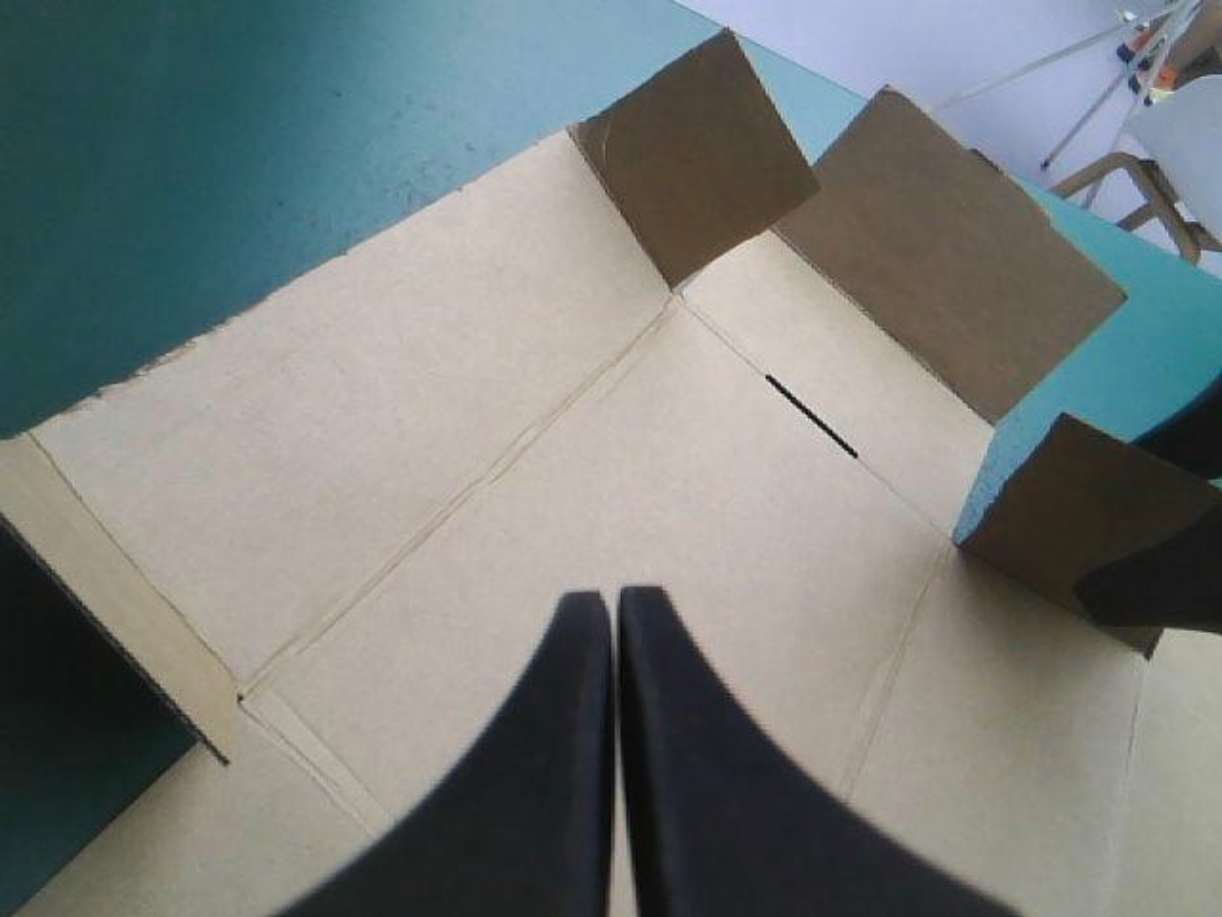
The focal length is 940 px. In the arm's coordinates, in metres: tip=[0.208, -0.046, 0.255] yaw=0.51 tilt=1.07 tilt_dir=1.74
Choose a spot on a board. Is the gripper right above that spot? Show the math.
Board: pixel (476, 440)
Spot straight below the gripper: (242, 892)
Error right in the picture ≈ 0.058 m
Error up in the picture ≈ 0.160 m
Picture right, in the arm's axes = (cos(yaw), sin(yaw)) = (cos(0.51), sin(0.51)) = (0.873, 0.488)
Picture up, in the arm's axes = (-sin(yaw), cos(yaw)) = (-0.488, 0.873)
Move = error right × picture right + error up × picture up = 0.058 × (0.873, 0.488) + 0.160 × (-0.488, 0.873) = (-0.027, 0.168) m
Target = tip + move = (0.208, -0.046) + (-0.027, 0.168) = (0.181, 0.122) m
Length of the move = √((-0.027)² + 0.168²) = 0.170 m
Lined up (within 0.02 m)? 0.170 ≥ 0.02, so no
